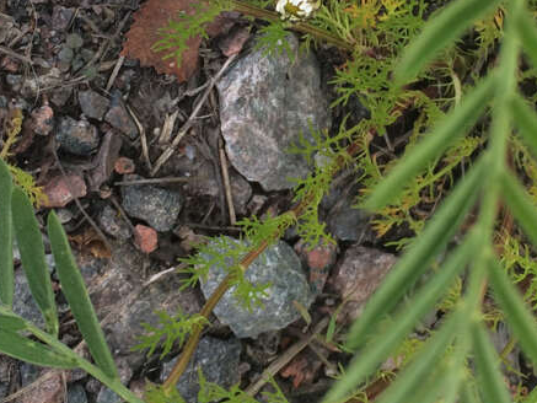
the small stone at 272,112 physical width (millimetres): 16
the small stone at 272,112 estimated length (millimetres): 22
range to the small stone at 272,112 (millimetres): 220
